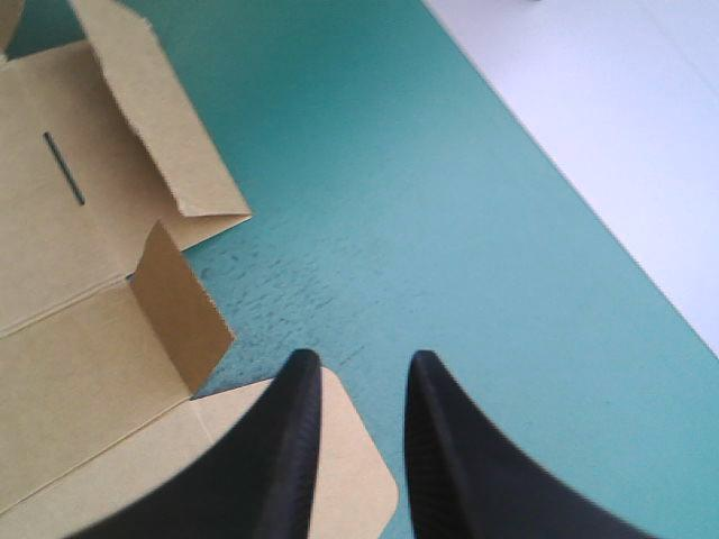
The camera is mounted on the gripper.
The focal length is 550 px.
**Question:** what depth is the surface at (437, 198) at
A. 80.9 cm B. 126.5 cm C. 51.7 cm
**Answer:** C

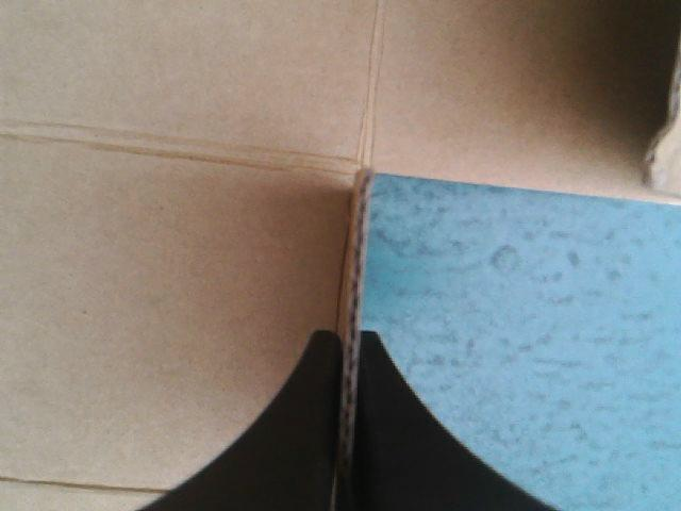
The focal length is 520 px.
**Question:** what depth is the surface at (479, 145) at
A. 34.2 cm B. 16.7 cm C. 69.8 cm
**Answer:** B

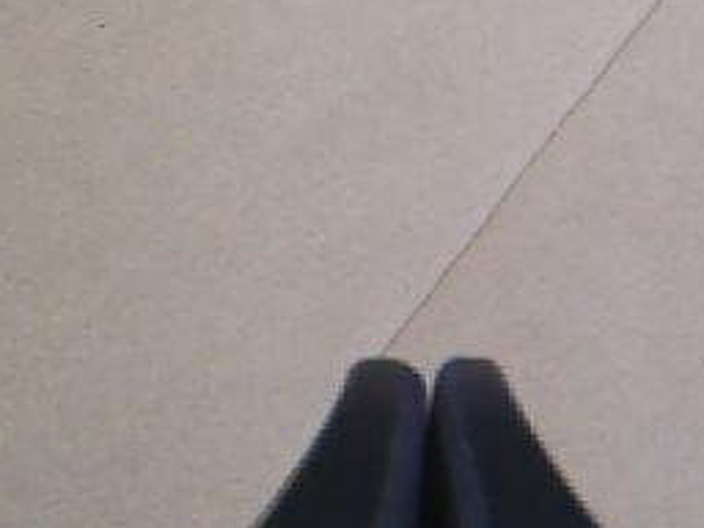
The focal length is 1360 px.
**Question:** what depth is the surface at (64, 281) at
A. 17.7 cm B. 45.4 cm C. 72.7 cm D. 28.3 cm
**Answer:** D

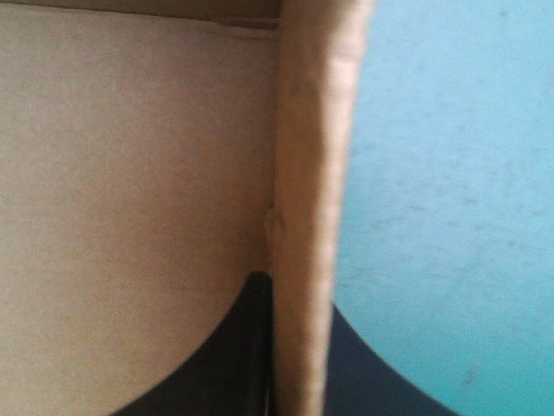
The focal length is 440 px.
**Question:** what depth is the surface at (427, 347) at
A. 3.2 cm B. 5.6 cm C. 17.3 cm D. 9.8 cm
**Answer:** C

